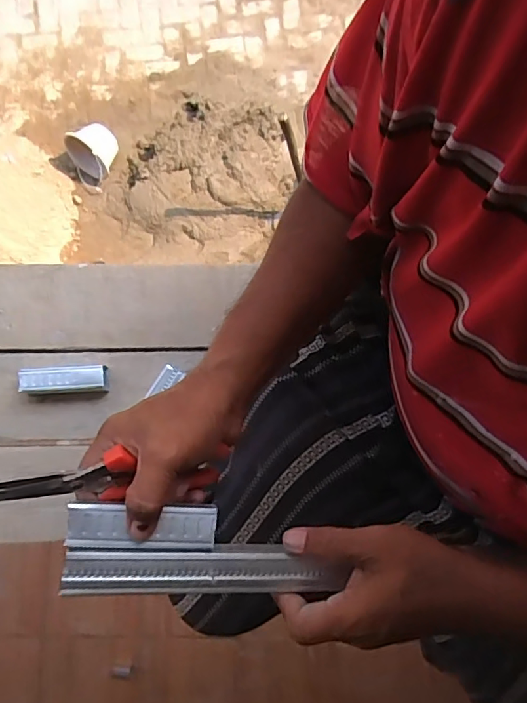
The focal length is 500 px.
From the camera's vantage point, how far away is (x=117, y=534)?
35.6 centimetres

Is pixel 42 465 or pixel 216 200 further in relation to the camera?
pixel 216 200

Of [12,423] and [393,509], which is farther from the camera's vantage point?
[12,423]

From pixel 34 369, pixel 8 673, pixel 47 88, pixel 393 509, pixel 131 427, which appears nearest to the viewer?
pixel 131 427

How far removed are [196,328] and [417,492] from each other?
323mm

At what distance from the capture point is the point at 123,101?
2.521 metres

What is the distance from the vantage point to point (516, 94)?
21.9 centimetres

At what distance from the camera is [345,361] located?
1.633ft

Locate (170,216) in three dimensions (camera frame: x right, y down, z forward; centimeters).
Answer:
(-44.2, -63.7, 237.7)

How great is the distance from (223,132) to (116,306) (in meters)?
1.991

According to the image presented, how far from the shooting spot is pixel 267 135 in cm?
243.0

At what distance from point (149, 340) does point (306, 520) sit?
294 mm

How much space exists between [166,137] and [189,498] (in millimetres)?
2328

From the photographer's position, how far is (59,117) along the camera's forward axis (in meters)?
2.451

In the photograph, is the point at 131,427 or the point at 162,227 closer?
the point at 131,427

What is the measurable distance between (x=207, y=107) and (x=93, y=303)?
2.103m

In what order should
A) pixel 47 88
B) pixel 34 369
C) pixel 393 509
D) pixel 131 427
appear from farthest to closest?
pixel 47 88
pixel 34 369
pixel 393 509
pixel 131 427

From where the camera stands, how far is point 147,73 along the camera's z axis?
8.415ft

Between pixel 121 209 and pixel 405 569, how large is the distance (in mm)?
2369

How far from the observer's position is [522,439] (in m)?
0.350

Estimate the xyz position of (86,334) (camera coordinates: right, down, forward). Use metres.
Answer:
(-0.225, -0.022, 0.639)

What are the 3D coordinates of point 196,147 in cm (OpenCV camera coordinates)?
(-31.7, -96.3, 237.2)

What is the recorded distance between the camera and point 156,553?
0.358 metres
